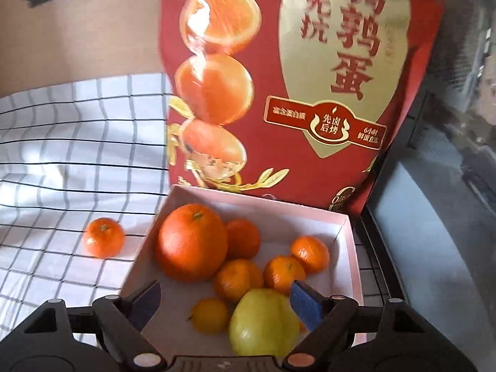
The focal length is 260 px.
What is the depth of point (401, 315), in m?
0.070
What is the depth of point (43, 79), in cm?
27.9
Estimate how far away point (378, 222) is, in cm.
29.2
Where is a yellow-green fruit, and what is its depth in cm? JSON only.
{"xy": [262, 327], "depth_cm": 18.4}
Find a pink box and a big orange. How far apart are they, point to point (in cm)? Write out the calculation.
Pink box: pixel (349, 252), depth ≈ 23.8 cm
Big orange: pixel (192, 241), depth ≈ 22.0 cm
Offset across the image ≈ 15.3 cm
Depth offset = 23.8 - 22.0 = 1.8 cm
Total distance = √(offset across the image² + depth offset²) = √(15.3² + 1.8²) = 15.4 cm
